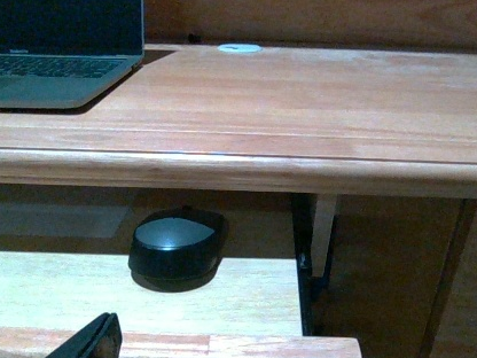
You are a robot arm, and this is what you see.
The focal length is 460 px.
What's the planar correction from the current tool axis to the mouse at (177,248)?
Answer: Move the gripper 61mm left and 92mm down.
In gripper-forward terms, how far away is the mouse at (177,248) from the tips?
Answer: 173mm more.
